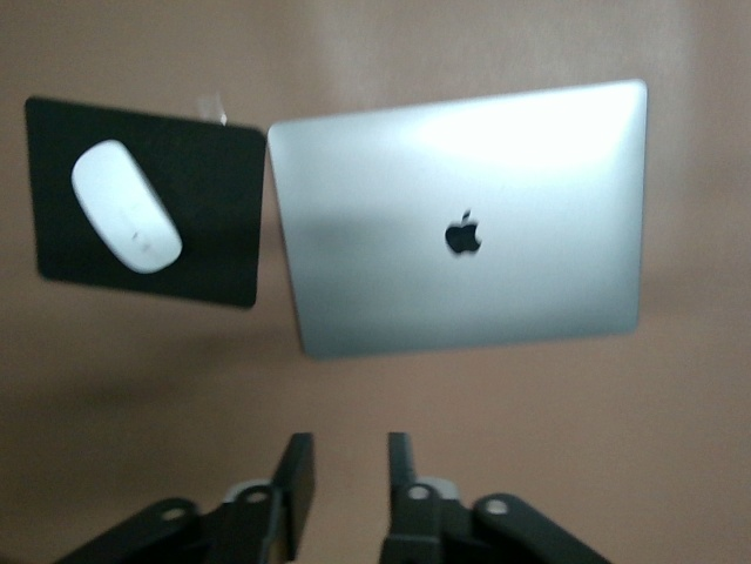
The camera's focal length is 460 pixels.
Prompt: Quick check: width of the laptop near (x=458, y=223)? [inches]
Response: 8.3

